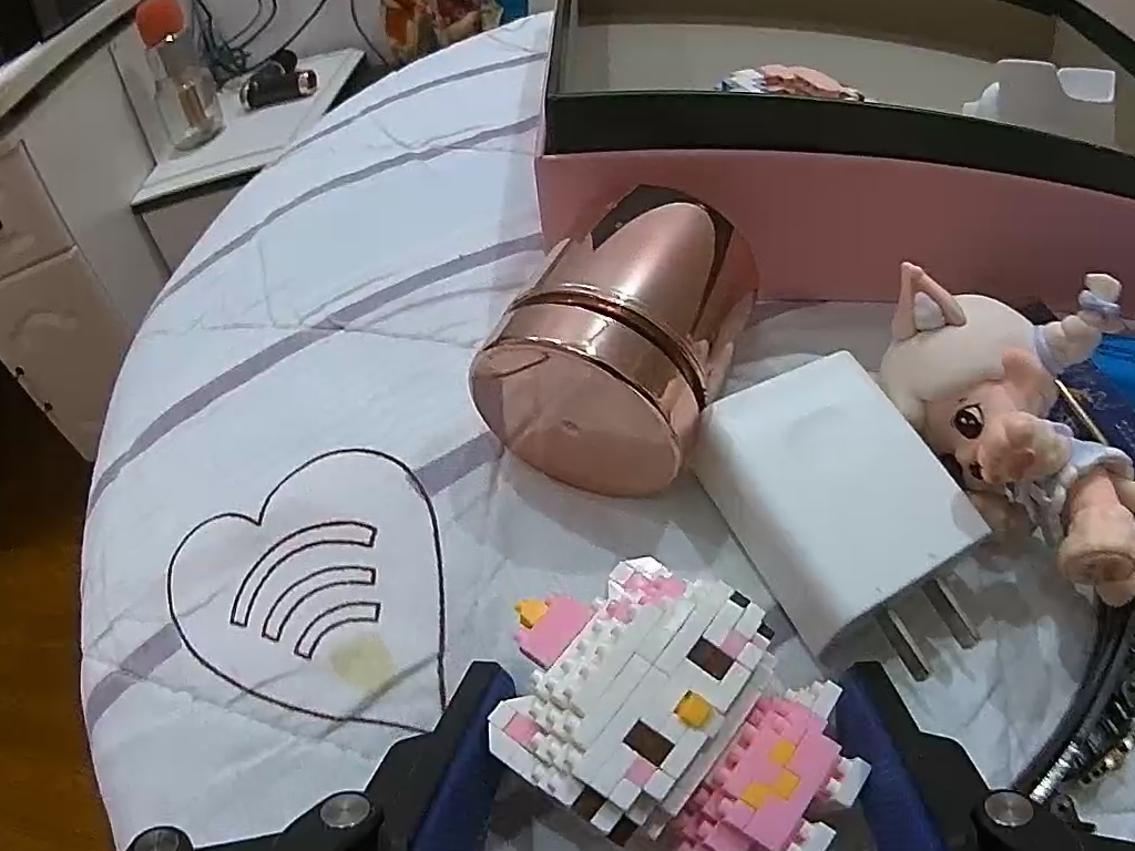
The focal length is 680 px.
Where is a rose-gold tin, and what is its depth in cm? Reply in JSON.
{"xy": [621, 348], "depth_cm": 11.5}
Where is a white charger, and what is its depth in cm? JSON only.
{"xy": [831, 492], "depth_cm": 12.2}
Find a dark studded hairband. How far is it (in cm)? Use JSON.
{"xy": [1120, 680], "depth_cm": 11.4}
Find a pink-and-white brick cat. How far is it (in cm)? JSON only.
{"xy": [676, 714], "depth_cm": 9.5}
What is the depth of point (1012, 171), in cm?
14.5
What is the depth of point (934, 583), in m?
0.13
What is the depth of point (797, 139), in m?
0.14
